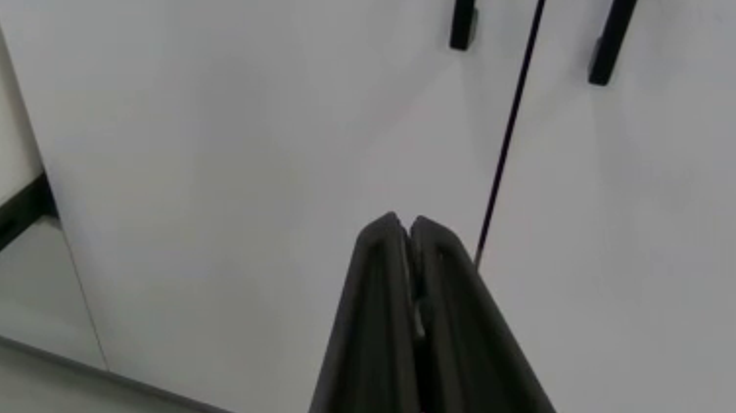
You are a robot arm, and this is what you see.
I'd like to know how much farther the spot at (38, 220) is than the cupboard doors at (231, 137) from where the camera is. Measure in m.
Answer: 0.135
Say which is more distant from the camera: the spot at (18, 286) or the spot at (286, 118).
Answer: spot at (18, 286)
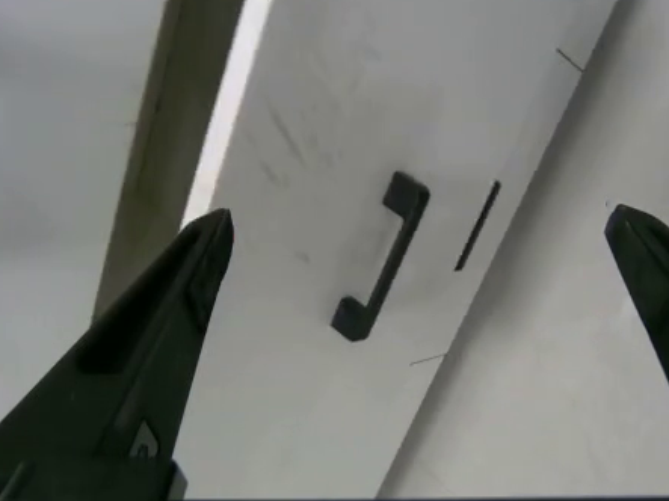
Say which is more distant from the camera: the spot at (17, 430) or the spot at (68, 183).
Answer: spot at (68, 183)
